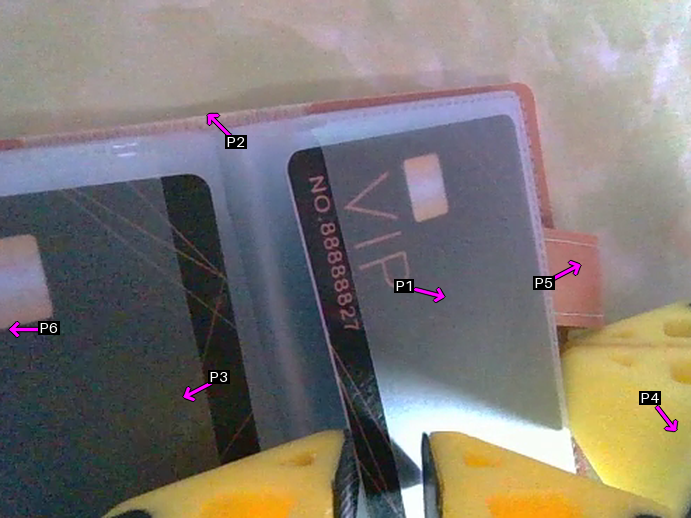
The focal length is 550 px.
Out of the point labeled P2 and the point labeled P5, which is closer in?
point labeled P2

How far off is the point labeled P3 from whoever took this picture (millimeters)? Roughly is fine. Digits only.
80

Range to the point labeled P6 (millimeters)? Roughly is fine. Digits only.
71

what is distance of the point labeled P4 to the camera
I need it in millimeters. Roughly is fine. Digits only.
98

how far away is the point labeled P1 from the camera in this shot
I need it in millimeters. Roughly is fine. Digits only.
99

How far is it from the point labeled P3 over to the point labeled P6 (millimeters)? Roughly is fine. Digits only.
24

